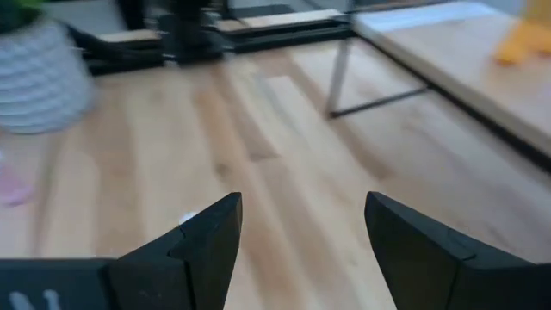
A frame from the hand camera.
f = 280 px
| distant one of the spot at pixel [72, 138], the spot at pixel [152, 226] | spot at pixel [72, 138] |
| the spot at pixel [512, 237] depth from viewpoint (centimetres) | 29.4 |
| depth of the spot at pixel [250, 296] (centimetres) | 24.2 |
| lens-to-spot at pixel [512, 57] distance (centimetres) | 24.8 |
